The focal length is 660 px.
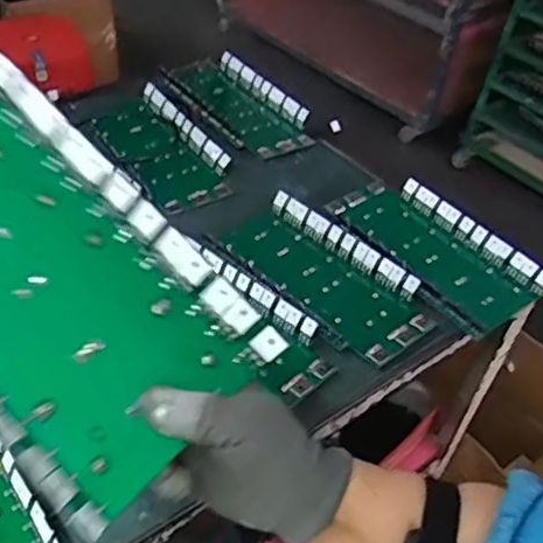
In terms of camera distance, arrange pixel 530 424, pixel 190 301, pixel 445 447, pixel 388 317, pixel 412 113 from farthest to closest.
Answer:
pixel 412 113 > pixel 530 424 > pixel 445 447 > pixel 388 317 > pixel 190 301

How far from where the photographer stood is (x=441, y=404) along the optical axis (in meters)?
1.127

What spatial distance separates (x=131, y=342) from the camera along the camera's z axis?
1.248ft

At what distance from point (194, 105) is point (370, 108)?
1.687m

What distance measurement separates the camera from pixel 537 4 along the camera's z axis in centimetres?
201.6

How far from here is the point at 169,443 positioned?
1.191 feet

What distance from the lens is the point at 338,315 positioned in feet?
2.603

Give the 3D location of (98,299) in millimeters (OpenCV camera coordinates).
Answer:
(-102, 16, 381)

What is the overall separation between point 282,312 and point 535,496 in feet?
1.378

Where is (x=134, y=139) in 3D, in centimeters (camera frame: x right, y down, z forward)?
(-21.3, -20.6, 102.4)

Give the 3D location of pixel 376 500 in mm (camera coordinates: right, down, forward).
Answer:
(61, 134, 385)

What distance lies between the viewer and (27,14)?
1.859 meters

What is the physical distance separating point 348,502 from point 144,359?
146mm

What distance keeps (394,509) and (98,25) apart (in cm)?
196.2

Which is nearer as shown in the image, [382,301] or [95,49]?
[382,301]

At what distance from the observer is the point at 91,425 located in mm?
361

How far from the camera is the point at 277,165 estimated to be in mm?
1035

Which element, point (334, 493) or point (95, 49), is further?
point (95, 49)

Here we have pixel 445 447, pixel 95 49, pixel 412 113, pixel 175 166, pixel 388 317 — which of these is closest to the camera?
pixel 388 317

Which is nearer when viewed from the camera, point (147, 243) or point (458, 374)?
point (147, 243)

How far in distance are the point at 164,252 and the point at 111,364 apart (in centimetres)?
7.2

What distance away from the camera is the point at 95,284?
38.3 cm

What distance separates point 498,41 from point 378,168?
81.8 cm
